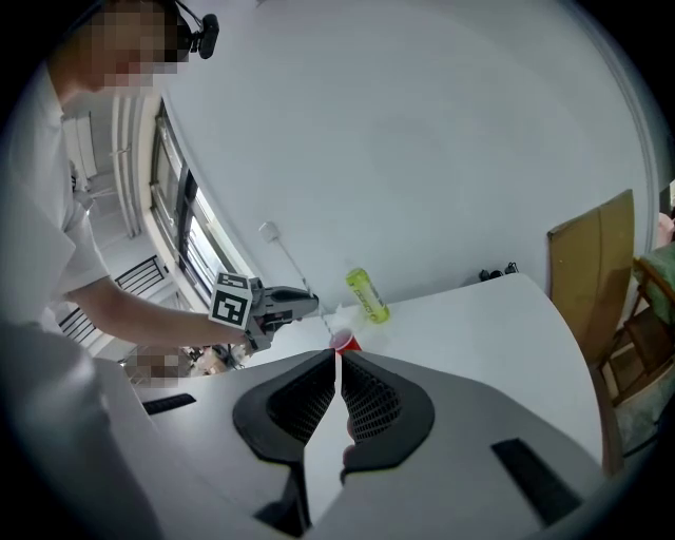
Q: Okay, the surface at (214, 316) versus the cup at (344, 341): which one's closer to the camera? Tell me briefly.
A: I'd say the surface at (214, 316).
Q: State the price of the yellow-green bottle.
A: Can't tell from the photo.
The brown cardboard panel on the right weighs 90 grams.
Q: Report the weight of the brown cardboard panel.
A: The brown cardboard panel weighs 90 grams.
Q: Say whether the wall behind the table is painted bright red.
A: No, the wall is a pale whitish grey.
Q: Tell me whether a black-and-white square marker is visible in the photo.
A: Yes, there is a black-and-white square marker in view.
